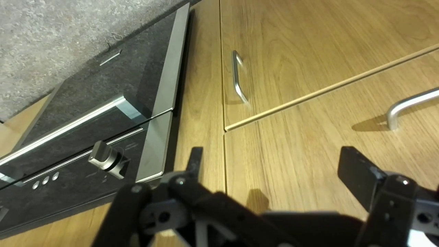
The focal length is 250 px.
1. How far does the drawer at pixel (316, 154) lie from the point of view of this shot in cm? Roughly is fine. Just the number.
26
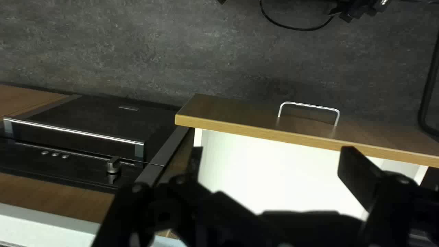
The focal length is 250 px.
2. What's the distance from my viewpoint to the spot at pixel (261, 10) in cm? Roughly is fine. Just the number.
111
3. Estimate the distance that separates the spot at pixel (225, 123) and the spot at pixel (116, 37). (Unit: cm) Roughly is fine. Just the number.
112
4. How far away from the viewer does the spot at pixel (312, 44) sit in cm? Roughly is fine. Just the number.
110
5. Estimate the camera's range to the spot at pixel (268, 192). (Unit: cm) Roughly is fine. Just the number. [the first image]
26
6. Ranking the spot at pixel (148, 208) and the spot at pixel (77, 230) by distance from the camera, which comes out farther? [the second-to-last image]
spot at pixel (77, 230)
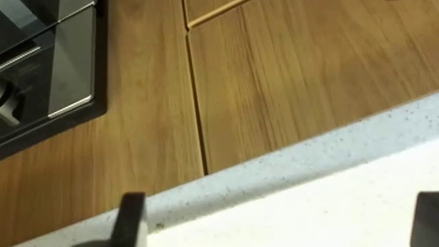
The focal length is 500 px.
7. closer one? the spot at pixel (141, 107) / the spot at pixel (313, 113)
spot at pixel (313, 113)
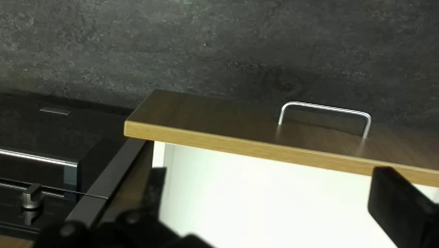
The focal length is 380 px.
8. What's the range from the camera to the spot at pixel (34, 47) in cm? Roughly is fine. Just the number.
130
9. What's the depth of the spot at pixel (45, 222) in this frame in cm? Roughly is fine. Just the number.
62
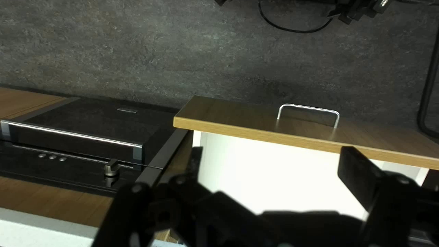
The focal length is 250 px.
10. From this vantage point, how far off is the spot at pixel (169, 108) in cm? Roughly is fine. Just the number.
135
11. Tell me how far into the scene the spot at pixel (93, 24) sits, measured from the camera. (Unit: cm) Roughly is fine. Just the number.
127
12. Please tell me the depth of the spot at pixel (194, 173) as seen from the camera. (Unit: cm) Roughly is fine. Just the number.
12
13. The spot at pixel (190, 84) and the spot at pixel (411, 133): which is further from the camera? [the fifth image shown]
spot at pixel (190, 84)
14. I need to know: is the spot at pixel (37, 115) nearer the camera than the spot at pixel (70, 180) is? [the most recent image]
No
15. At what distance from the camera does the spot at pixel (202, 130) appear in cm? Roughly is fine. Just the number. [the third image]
36
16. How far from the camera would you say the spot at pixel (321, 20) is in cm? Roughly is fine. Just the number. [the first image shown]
40
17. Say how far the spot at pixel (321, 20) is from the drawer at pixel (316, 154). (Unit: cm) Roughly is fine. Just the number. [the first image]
25
